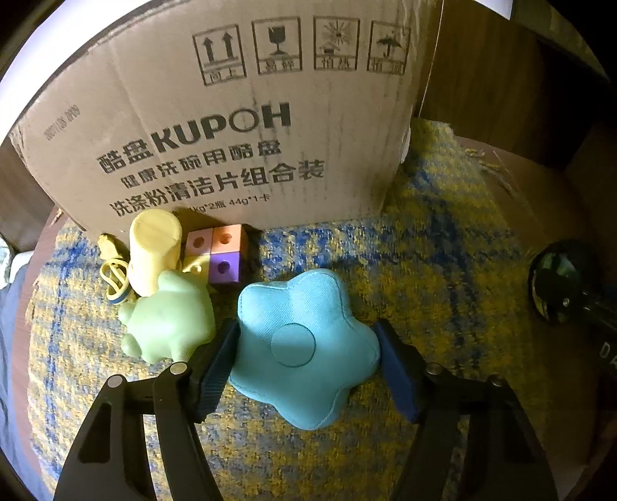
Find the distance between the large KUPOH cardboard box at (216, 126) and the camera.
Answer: About 85mm.
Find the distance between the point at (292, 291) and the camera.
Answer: About 111mm.
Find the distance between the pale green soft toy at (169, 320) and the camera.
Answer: About 104mm.
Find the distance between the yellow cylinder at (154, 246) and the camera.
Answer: About 108mm.
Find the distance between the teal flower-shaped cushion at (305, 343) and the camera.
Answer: About 103mm.
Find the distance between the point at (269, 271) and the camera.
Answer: About 150mm.
